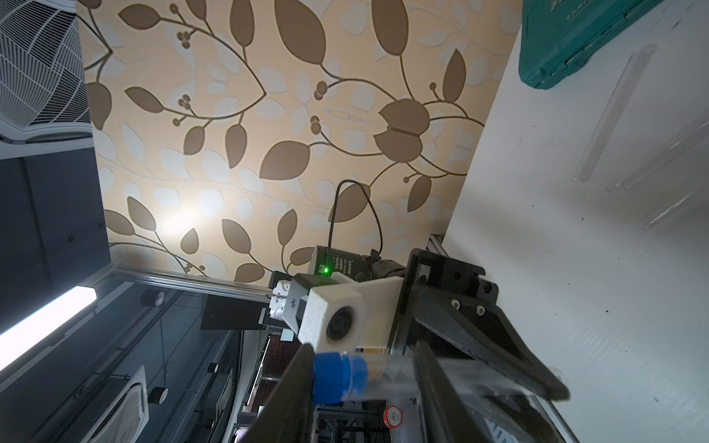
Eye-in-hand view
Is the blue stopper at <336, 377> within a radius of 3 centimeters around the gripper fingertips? Yes
